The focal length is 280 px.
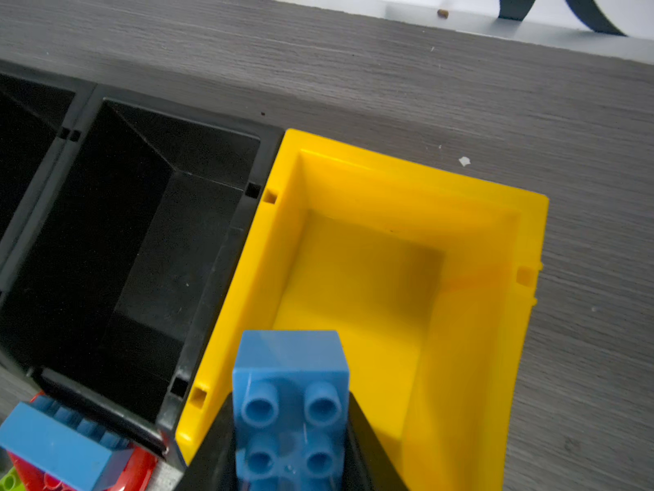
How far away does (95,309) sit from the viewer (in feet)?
0.574

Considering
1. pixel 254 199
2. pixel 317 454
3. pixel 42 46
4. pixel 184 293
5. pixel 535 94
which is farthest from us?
pixel 42 46

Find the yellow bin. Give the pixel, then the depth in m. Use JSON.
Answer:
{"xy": [467, 203], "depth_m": 0.137}

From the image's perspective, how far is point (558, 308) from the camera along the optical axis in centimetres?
19.8

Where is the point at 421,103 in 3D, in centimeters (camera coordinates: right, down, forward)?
(7.5, -10.8, 23.6)

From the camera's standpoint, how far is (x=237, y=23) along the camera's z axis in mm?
261

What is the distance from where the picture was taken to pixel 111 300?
186mm

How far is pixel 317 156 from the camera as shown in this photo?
13.5 cm

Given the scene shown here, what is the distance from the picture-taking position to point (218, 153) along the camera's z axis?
0.171 meters

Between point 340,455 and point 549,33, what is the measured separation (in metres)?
0.336

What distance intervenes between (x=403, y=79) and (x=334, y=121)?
0.068 meters

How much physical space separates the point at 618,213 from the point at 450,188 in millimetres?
160

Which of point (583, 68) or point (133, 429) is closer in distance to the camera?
point (133, 429)

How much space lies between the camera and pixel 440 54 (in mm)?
250

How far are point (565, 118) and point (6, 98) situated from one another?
0.427 m

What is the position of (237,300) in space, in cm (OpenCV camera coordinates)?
(-4.0, 2.3, 11.7)

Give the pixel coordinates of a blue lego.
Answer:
(290,383)

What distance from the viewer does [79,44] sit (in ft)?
0.846

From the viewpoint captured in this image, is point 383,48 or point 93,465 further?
point 383,48
